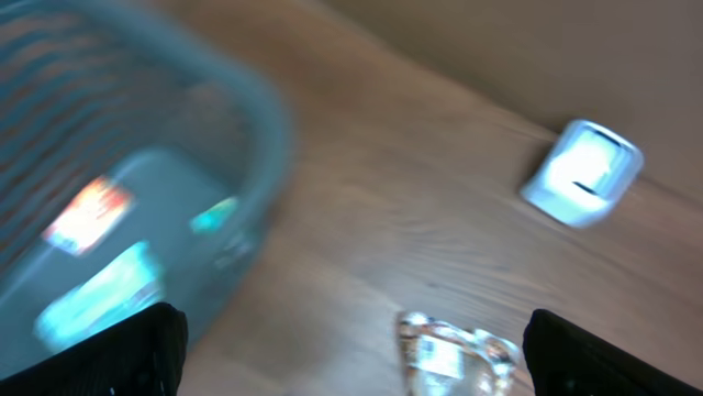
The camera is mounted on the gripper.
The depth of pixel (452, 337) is 48 cm.
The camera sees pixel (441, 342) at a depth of 48 cm.
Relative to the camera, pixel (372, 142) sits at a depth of 56 cm.
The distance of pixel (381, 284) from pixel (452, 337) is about 12 cm.
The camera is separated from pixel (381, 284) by 49 cm.
